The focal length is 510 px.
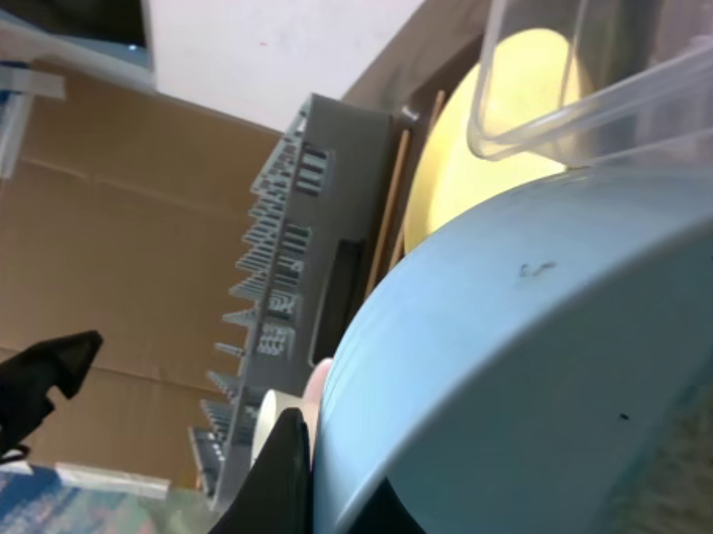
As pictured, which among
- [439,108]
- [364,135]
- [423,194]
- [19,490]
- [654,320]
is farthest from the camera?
[19,490]

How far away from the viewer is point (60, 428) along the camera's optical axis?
3.151 feet

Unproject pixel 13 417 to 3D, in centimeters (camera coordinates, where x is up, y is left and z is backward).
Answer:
(-12.3, 28.0, -38.7)

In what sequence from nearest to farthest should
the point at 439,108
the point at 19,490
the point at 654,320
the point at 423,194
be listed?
the point at 654,320, the point at 423,194, the point at 439,108, the point at 19,490

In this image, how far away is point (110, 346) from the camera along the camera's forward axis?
0.996m

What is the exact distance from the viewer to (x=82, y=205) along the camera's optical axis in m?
0.987

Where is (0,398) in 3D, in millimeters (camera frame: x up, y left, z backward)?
(-107, 289, -385)

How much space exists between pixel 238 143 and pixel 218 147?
1.83 inches

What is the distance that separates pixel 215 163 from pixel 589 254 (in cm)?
109.5

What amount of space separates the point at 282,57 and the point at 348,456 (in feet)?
2.777

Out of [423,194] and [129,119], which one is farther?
[129,119]

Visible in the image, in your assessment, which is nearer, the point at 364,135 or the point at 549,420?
the point at 549,420

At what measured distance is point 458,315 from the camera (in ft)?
0.241

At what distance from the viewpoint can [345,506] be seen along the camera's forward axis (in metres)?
0.060

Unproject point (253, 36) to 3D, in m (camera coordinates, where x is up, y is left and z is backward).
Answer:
(0.362, 0.163, -0.781)

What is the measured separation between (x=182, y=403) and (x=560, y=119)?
1043mm

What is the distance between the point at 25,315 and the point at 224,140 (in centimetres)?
54.5

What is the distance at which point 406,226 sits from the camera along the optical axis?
16.53 inches

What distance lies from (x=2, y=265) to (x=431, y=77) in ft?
2.975

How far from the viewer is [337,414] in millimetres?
80

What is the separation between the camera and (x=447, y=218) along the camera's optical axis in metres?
0.402

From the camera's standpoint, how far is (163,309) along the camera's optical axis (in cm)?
103.3

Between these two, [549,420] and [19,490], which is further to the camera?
[19,490]
